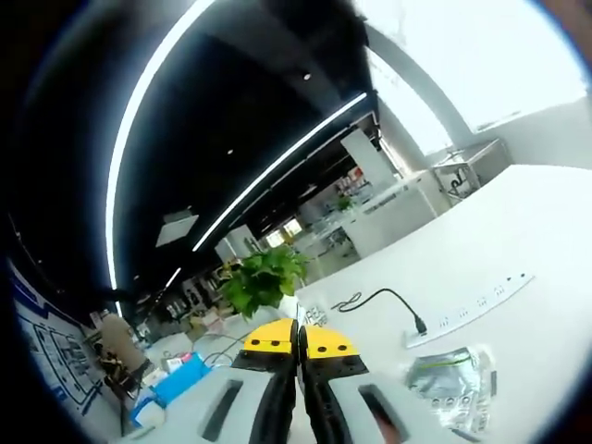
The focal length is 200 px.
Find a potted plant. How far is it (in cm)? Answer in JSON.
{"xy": [260, 281], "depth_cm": 64.5}
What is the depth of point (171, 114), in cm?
142.9
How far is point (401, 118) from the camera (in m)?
2.977
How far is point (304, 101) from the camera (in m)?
2.572
